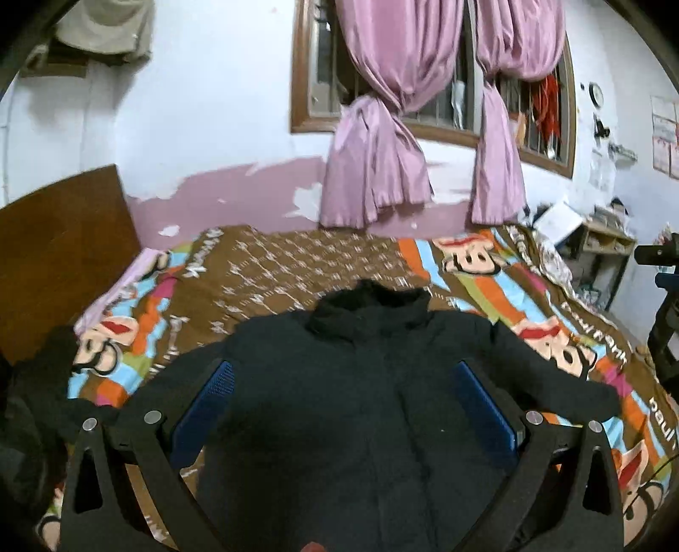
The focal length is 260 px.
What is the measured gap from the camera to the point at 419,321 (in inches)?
20.01

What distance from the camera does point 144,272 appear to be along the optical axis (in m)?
0.800

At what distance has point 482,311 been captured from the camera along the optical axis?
0.710 metres

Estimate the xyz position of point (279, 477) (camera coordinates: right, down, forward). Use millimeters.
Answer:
(-78, 239, 254)

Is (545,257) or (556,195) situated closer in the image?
(545,257)

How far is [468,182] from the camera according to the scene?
3.651 ft

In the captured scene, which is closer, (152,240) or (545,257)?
(545,257)

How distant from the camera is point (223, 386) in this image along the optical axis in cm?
9.8

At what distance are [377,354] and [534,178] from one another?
143.0cm

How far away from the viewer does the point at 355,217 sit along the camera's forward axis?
1081 millimetres

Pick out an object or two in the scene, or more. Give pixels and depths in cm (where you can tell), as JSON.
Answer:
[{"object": "cluttered shelf", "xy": [601, 250]}, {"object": "large black jacket", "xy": [360, 382], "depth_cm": 41.6}, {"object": "wooden headboard", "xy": [60, 254]}]

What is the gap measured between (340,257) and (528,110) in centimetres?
142.8

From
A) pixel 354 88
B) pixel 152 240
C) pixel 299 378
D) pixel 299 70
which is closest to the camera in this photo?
pixel 299 378

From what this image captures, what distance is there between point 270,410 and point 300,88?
1126 millimetres

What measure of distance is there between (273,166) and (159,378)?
36.90 inches

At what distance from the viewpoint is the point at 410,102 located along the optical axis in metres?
0.906

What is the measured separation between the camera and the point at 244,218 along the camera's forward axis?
1101 mm

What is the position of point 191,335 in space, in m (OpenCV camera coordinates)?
(-0.333, 0.109, 0.501)
